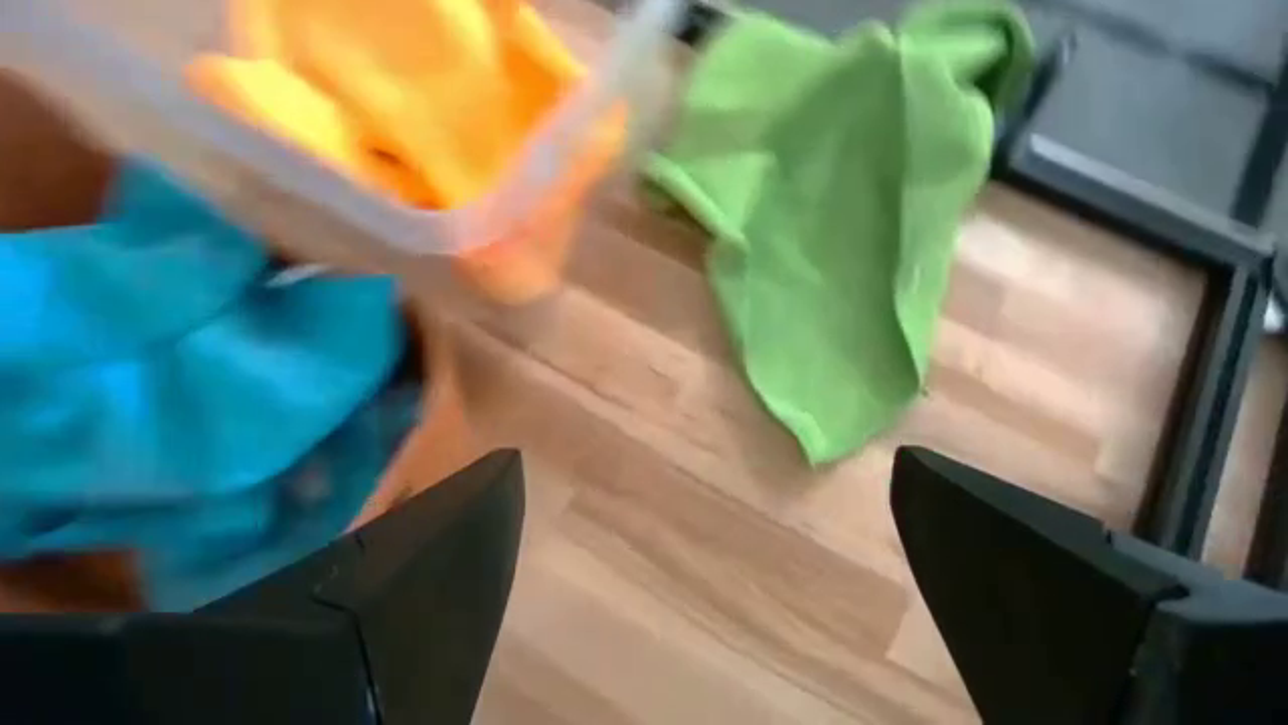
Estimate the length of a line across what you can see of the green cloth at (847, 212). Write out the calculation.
Physical size ≈ 16.7 cm
Opposite edges: (667, 150), (950, 248)
Size in the image = √((950 − 667)² + (248 − 150)²) = 299 px
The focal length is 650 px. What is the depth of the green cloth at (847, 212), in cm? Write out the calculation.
Depth = focal length × physical size / size in the image = 650 × 16.7 / 299 = 36.3 cm
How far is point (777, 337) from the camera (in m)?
0.361
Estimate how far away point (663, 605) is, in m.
0.323
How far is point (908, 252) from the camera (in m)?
0.343
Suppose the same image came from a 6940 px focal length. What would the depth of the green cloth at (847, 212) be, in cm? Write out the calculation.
Depth = focal length × physical size / size in the image = 6940 × 16.7 / 299 = 387.6 cm
